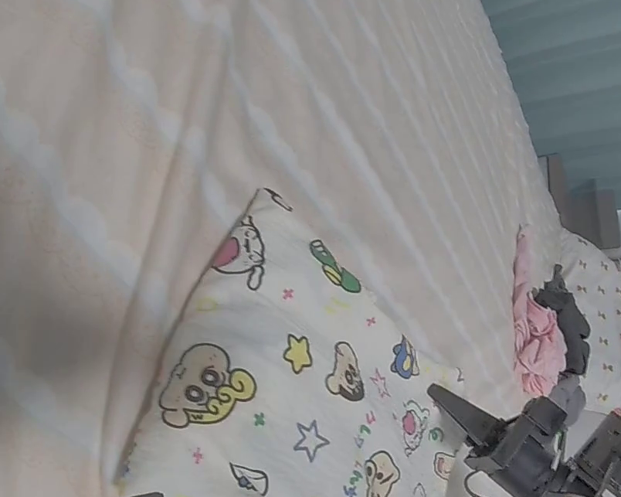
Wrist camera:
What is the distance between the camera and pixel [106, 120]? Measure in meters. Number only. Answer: 0.196
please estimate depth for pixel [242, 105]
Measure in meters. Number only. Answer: 0.271
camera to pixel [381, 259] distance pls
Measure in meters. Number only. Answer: 0.385
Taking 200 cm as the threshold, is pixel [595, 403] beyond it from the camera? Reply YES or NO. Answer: NO
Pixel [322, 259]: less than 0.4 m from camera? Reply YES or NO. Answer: YES
